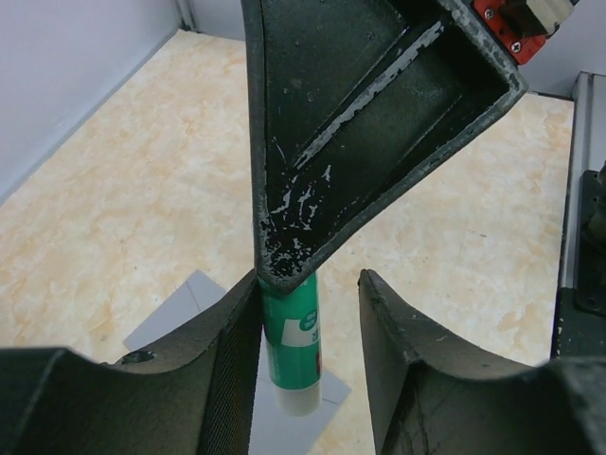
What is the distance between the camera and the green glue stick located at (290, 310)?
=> About 124 millimeters.
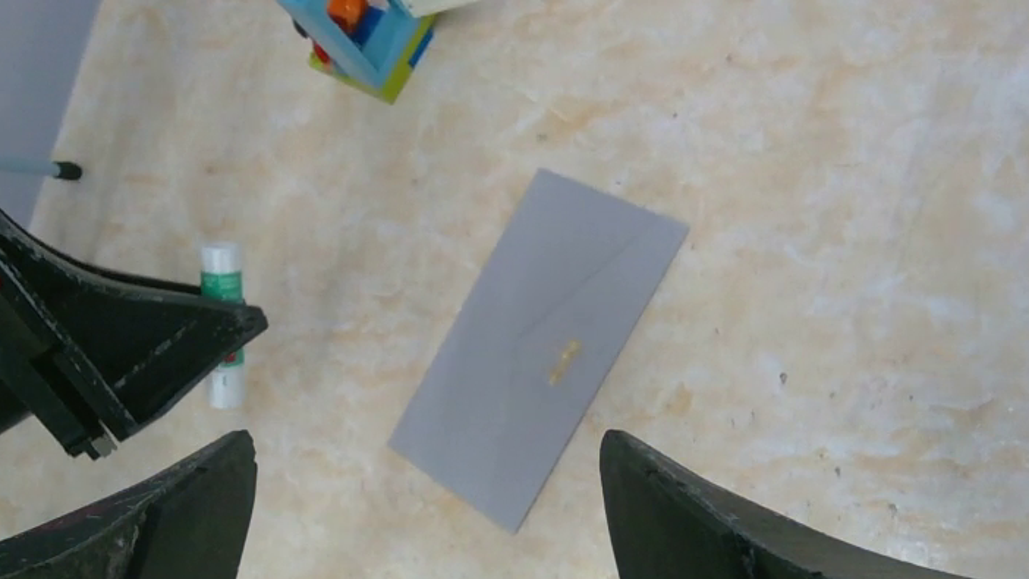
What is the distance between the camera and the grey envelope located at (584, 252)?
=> About 416 millimeters.
